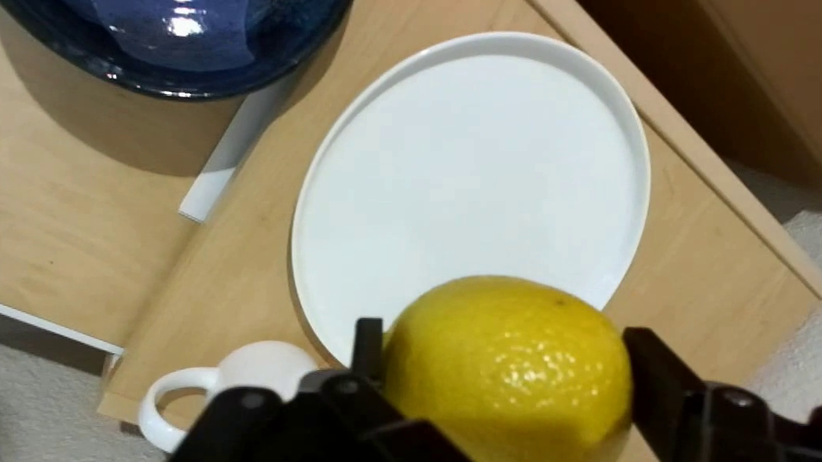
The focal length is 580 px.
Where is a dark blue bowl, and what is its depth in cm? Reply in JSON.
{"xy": [186, 49], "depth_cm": 30.9}
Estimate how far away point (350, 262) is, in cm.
39.4
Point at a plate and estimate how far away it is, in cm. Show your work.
Position in the image: (479, 170)
Endpoints: (292, 226), (646, 146)
Size in pixels = √((646 − 292)² + (226 − 146)²) = 363 px
Physical size ≈ 24.4 cm
Depth = focal length × physical size / size in pixels = 580 × 24.4 / 363 = 39.0 cm
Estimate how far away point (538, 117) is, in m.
0.382
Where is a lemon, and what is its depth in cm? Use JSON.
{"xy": [508, 368], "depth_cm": 14.0}
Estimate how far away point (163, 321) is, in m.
0.379
